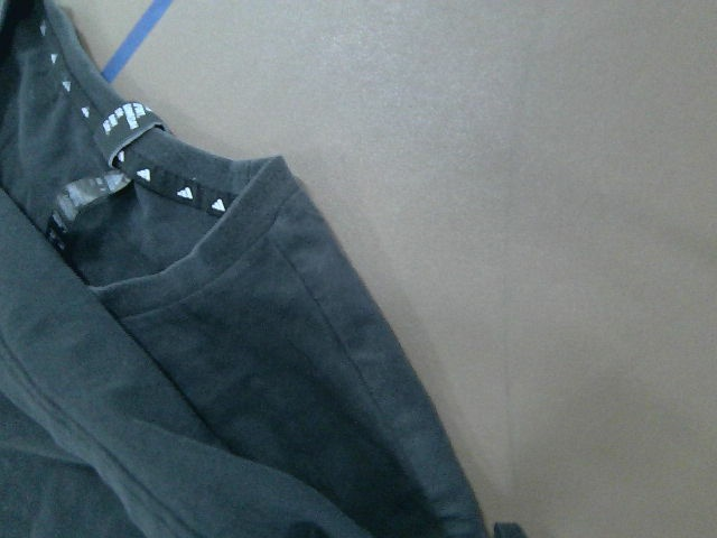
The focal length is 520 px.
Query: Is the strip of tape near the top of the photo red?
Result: No, it's blue.
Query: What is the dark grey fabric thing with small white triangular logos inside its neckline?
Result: It is a piece of clothing that looks like a shirt.
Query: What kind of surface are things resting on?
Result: A plain, smooth tan surface.
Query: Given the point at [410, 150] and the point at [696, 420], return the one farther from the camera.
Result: point at [410, 150]
